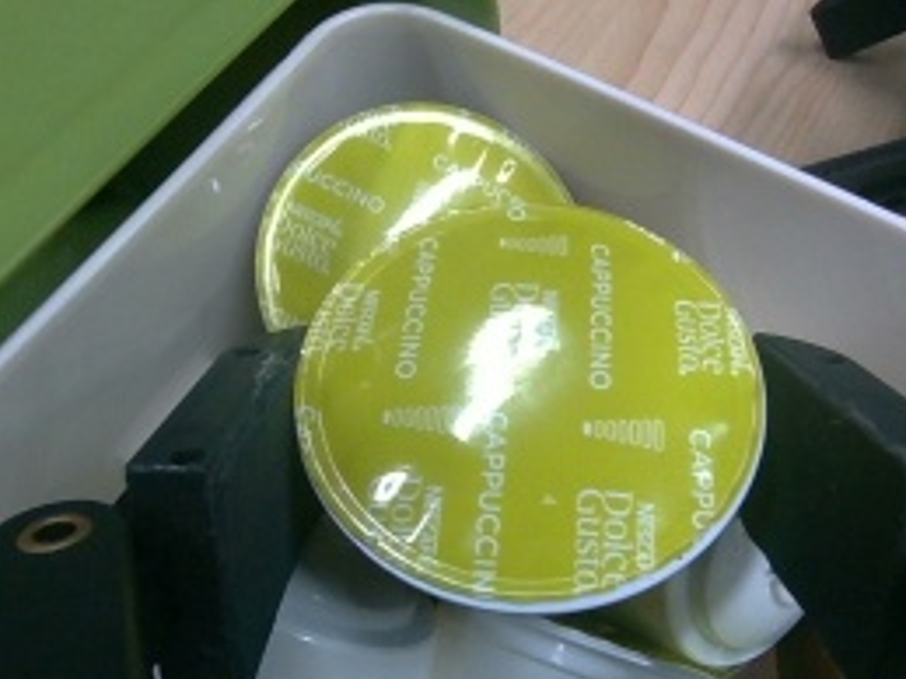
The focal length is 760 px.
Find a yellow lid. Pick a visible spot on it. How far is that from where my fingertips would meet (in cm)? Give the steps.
Where the fingertips would meet: pixel (523, 415), depth ≈ 11.4 cm
Yellow lid: pixel (526, 393), depth ≈ 7.5 cm
Forward = object depth − fingertip depth = 7.5 − 11.4 = -3.9 cm
Right of the fingertips ≈ -0.3 cm
Down from the fingertips ≈ -0.5 cm
Total distance = √(forward² + right² + down²) = √((-3.9)² + (-0.3)² + (-0.5)²) = 3.9 cm
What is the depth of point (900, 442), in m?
0.07
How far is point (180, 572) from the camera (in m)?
0.07
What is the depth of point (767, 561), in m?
0.10
